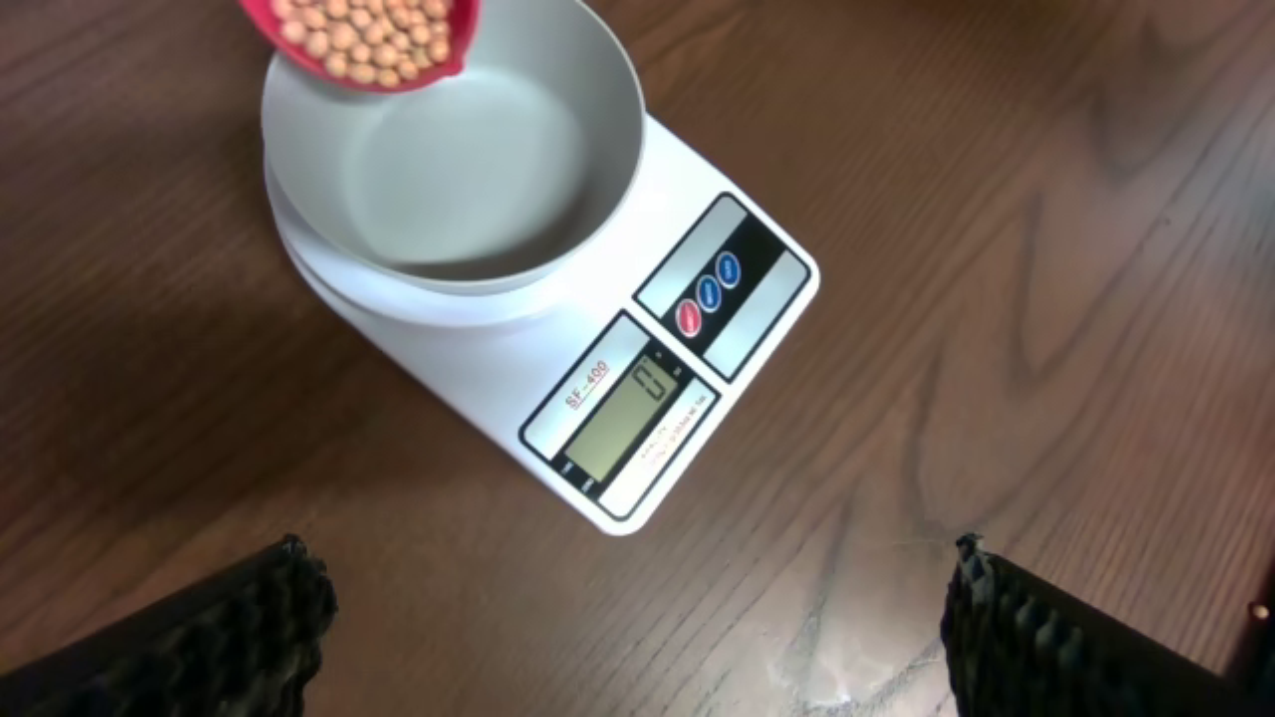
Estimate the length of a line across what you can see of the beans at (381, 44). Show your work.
Physical span ≈ 4.6 cm
Opposite edges: (293, 44), (449, 44)
Apparent span = 449 - 293 = 156 px
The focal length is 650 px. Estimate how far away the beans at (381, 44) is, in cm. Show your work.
Depth = focal length * physical span / apparent span = 650 * 4.6 / 156 = 19.2 cm
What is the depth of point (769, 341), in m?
0.28
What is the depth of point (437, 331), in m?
0.25
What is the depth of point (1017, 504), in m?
0.30
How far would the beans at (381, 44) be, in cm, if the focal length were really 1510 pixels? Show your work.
Depth = focal length * physical span / apparent span = 1510 * 4.6 / 156 = 44.5 cm
